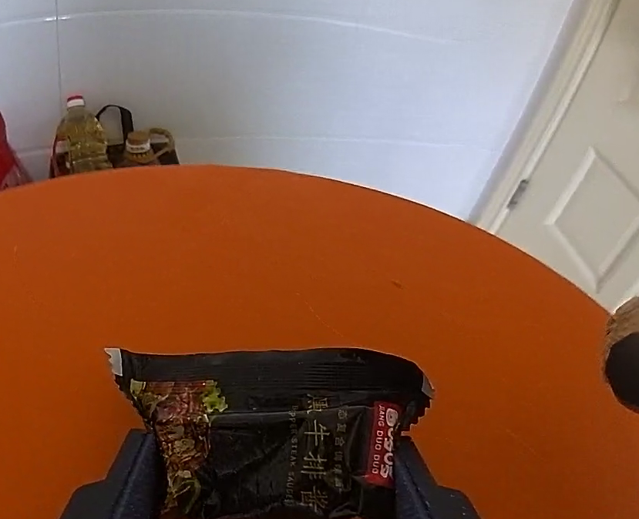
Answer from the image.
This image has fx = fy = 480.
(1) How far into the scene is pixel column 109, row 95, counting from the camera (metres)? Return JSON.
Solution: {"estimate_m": 0.789}
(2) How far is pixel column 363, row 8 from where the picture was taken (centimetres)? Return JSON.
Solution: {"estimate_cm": 85.2}
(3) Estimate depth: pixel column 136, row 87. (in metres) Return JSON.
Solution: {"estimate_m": 0.800}
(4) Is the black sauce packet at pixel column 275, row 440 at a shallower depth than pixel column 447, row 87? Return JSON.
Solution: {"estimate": true}
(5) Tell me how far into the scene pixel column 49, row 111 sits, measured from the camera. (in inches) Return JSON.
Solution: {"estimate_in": 29.7}
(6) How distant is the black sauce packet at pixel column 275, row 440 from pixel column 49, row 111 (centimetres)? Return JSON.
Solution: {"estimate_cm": 85.9}
